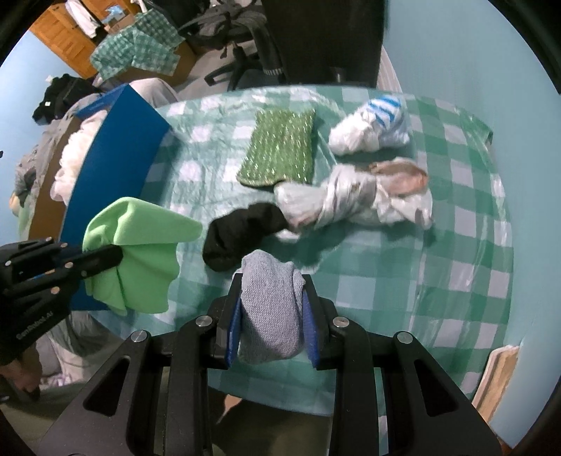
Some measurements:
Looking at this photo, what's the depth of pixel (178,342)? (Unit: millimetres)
63 millimetres

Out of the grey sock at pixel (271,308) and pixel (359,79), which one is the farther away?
pixel (359,79)

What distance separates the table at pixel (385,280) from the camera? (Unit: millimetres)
176 millimetres

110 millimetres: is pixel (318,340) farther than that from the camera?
no

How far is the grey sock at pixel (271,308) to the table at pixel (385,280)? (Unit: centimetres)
13.5 centimetres

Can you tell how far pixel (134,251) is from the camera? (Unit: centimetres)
15.4 centimetres

